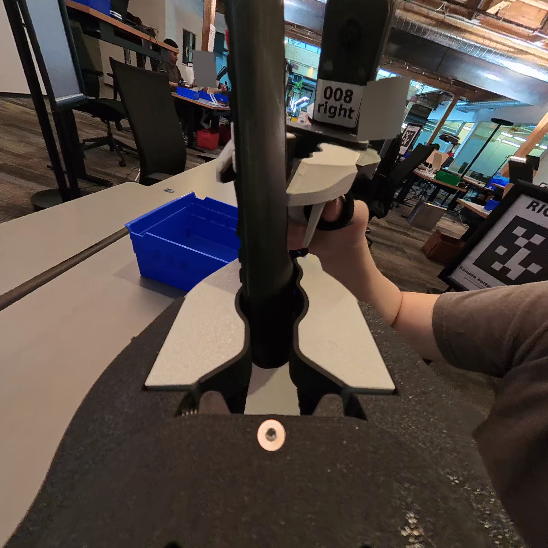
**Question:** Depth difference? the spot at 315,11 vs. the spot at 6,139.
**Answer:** Approx. 2.11 m

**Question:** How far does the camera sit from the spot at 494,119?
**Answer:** Approx. 4.74 m

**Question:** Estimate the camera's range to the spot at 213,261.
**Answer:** Approx. 0.35 m

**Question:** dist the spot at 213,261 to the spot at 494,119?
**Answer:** Approx. 7.13 m

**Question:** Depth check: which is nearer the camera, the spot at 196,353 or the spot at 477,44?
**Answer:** The spot at 196,353

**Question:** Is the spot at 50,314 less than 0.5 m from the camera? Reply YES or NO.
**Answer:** YES

